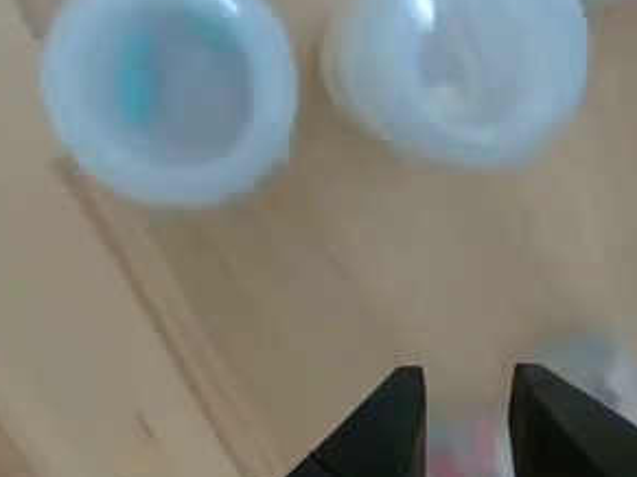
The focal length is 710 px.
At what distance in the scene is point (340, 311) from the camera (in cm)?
32.0

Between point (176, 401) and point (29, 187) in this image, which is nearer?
point (29, 187)

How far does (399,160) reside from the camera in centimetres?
30.8

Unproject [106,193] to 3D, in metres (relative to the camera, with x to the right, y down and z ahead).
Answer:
(-0.083, -0.017, 0.297)

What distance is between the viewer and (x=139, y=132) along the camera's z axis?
6.00 inches

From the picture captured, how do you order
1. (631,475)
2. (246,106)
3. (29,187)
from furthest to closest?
(29,187)
(246,106)
(631,475)

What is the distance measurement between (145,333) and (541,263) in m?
0.18

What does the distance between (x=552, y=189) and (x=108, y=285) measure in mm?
198

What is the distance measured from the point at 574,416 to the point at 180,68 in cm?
10.4

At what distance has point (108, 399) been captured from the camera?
31.6 cm

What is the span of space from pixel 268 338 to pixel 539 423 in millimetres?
234

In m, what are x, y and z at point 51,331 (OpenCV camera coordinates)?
(-0.109, 0.039, 0.307)

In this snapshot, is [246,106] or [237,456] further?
[237,456]

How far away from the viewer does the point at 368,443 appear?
0.08 metres

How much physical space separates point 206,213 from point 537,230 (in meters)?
0.15

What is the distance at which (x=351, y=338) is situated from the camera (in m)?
0.32

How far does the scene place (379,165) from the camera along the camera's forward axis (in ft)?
1.01

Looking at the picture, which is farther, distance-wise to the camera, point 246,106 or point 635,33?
point 635,33

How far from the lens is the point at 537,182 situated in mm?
317

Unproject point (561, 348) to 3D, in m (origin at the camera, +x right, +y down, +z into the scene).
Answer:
(0.120, 0.054, 0.338)

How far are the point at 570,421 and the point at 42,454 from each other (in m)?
0.29

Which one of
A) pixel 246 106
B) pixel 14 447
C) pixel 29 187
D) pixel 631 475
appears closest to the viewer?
pixel 631 475

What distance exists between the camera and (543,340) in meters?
0.34
